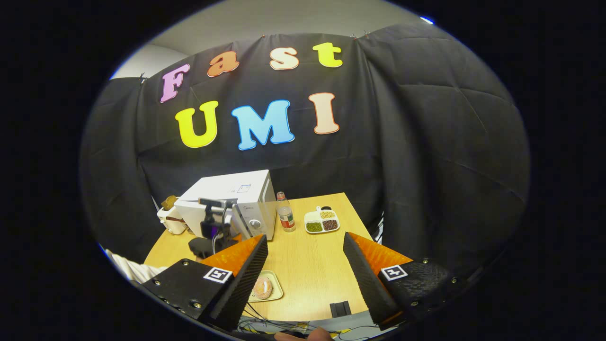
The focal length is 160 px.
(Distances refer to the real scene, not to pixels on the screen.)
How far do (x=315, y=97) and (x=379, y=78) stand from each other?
437mm

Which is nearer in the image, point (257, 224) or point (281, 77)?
point (257, 224)

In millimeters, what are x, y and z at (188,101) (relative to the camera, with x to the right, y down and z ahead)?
(-740, -532, 656)

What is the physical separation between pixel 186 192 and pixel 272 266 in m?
0.539

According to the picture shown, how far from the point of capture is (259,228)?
52.3cm

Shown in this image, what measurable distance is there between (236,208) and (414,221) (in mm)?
822

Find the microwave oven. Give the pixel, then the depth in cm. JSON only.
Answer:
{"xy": [236, 201], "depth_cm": 47.5}

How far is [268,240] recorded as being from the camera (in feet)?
1.879

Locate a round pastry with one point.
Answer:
(262, 287)

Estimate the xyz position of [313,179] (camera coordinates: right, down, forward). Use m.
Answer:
(0.062, 0.042, 0.936)

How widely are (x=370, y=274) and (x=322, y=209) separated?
2.169 ft

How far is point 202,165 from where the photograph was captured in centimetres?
81.8

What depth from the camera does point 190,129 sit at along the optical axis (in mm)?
722

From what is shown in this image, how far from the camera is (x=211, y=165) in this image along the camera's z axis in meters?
0.832

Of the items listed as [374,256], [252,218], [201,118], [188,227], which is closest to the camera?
[374,256]

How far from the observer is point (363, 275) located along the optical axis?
7.8 centimetres

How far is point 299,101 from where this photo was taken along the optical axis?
782 mm

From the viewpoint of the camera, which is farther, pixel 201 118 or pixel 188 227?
pixel 201 118

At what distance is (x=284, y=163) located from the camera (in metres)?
0.891

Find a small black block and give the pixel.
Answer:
(341, 309)
